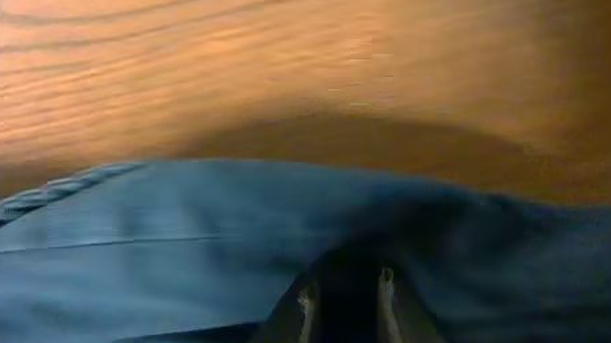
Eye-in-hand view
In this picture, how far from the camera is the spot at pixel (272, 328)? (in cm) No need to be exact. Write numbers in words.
seven centimetres
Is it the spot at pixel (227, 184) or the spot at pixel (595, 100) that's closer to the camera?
the spot at pixel (595, 100)
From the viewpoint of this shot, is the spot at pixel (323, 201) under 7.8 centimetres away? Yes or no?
no
